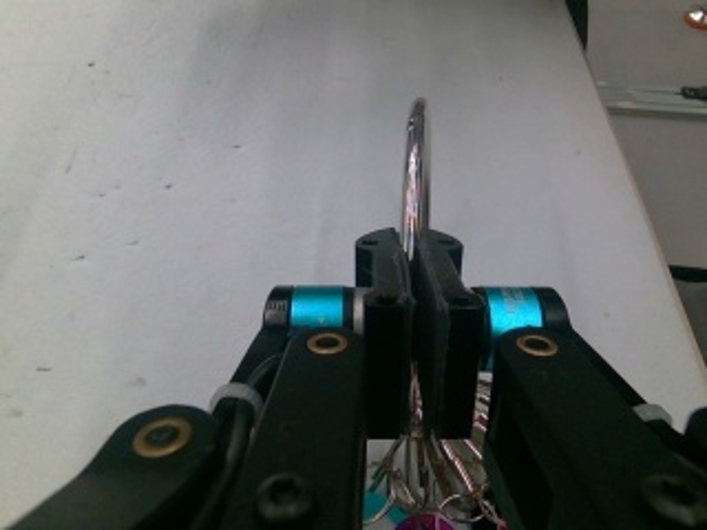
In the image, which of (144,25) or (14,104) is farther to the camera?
(144,25)

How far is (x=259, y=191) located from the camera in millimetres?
196

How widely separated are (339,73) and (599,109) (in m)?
0.124

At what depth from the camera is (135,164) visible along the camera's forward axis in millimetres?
201

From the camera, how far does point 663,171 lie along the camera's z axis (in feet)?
3.274

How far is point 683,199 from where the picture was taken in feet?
3.161

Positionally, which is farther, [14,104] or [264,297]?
[14,104]

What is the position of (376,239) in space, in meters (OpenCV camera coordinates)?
(0.006, -0.006, 0.120)

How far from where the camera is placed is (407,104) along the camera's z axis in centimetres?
22.1

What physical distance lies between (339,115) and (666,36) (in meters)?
1.375

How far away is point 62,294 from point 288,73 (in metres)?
0.137

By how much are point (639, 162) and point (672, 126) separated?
146 millimetres

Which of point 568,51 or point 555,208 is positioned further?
point 568,51

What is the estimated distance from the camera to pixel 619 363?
16.6 centimetres

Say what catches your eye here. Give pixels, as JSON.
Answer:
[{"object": "thin steel ring", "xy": [414, 155]}]

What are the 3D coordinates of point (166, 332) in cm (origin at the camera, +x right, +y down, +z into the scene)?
(-6.5, 2.3, 16.7)

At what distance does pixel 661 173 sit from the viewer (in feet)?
3.261

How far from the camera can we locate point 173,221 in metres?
0.188
